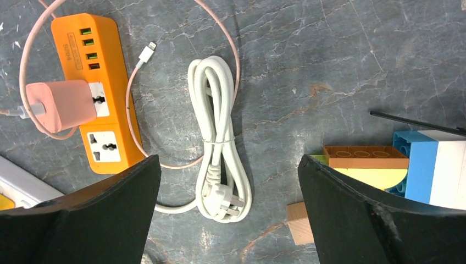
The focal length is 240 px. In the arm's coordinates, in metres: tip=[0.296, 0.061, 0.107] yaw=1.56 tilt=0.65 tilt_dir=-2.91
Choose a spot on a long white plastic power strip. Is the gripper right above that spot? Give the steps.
Long white plastic power strip: pixel (23, 188)
Where the gripper would land: (247, 124)
Gap right in the picture ≈ -0.278 m
Gap up in the picture ≈ -0.089 m
Picture right, in the arm's axes = (cos(yaw), sin(yaw)) = (cos(1.56), sin(1.56)) = (0.011, 1.000)
Picture up, in the arm's axes = (-sin(yaw), cos(yaw)) = (-1.000, 0.011)
Move = gap right × picture right + gap up × picture up = -0.278 × (0.011, 1.000) + (-0.089) × (-1.000, 0.011) = (0.086, -0.279) m
Target = tip + move = (0.296, 0.061) + (0.086, -0.279) = (0.382, -0.218) m
Distance to move = √(0.086² + (-0.279)²) = 0.292 m
Lined up (within 0.02 m)? 0.292 ≥ 0.02, so no
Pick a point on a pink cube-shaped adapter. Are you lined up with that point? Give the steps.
Pink cube-shaped adapter: pixel (65, 96)
Where the gripper would land: (247, 124)
Gap right in the picture ≈ -0.152 m
Gap up in the picture ≈ 0.032 m
Picture right, in the arm's axes = (cos(yaw), sin(yaw)) = (cos(1.56), sin(1.56)) = (0.011, 1.000)
Picture up, in the arm's axes = (-sin(yaw), cos(yaw)) = (-1.000, 0.011)
Move = gap right × picture right + gap up × picture up = -0.152 × (0.011, 1.000) + 0.032 × (-1.000, 0.011) = (-0.034, -0.152) m
Target = tip + move = (0.296, 0.061) + (-0.034, -0.152) = (0.262, -0.091) m
Distance to move = √((-0.034)² + (-0.152)²) = 0.156 m
Lined up (within 0.02 m)? 0.156 ≥ 0.02, so no
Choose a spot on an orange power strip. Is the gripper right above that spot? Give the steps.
Orange power strip: pixel (86, 38)
Where the gripper would land: (247, 124)
Gap right in the picture ≈ -0.148 m
Gap up in the picture ≈ 0.083 m
Picture right, in the arm's axes = (cos(yaw), sin(yaw)) = (cos(1.56), sin(1.56)) = (0.011, 1.000)
Picture up, in the arm's axes = (-sin(yaw), cos(yaw)) = (-1.000, 0.011)
Move = gap right × picture right + gap up × picture up = -0.148 × (0.011, 1.000) + 0.083 × (-1.000, 0.011) = (-0.085, -0.147) m
Target = tip + move = (0.296, 0.061) + (-0.085, -0.147) = (0.211, -0.086) m
Distance to move = √((-0.085)² + (-0.147)²) = 0.170 m
Lined up (within 0.02 m)? 0.170 ≥ 0.02, so no
